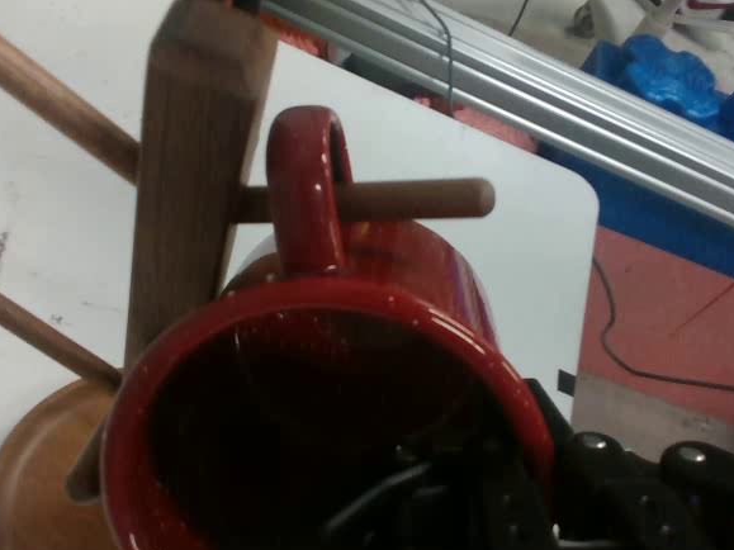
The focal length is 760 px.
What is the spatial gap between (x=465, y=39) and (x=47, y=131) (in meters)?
0.464

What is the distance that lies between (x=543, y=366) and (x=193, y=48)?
0.436m

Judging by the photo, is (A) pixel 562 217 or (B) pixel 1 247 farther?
(A) pixel 562 217

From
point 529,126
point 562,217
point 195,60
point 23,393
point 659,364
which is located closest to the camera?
point 195,60

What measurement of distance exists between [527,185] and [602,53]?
16.57 inches

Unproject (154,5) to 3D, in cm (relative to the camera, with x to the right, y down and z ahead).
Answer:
(-17.0, -21.6, 62.4)

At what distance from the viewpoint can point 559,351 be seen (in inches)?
21.76

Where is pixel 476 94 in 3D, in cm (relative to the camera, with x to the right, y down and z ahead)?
(12.0, -19.9, 84.5)

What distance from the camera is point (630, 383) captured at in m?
1.315

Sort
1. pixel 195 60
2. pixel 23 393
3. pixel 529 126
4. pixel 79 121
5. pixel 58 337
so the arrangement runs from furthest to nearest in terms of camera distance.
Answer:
pixel 529 126 → pixel 23 393 → pixel 58 337 → pixel 79 121 → pixel 195 60

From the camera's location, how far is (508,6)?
195.1 centimetres

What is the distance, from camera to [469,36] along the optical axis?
2.714 ft

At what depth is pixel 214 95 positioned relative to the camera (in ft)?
0.503

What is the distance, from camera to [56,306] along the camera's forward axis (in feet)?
1.508

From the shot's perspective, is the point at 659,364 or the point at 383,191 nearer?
the point at 383,191

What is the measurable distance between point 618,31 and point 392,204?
179.6 centimetres

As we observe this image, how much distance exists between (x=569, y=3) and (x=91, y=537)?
1.983 m

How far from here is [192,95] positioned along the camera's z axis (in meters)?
0.154

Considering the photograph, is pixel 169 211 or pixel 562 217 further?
pixel 562 217

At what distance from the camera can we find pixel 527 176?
64.6 centimetres

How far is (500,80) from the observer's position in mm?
829

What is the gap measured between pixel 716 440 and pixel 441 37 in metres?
0.909

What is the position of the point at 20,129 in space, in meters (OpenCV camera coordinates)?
(-0.229, -0.096, 0.520)
